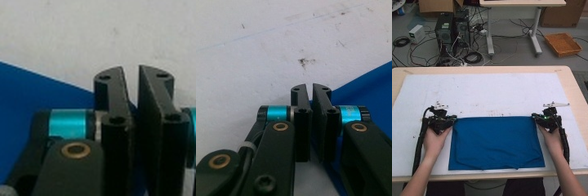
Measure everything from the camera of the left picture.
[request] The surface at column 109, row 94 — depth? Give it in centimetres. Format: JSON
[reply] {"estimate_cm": 9.5}
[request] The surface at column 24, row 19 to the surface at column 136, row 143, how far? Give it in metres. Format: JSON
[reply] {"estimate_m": 0.081}
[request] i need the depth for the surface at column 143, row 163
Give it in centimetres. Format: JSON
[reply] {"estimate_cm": 9.5}
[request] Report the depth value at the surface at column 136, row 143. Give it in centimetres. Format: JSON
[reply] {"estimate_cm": 10.2}
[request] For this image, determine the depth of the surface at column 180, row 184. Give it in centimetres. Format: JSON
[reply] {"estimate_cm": 8.3}
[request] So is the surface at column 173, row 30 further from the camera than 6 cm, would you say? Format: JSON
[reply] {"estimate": true}
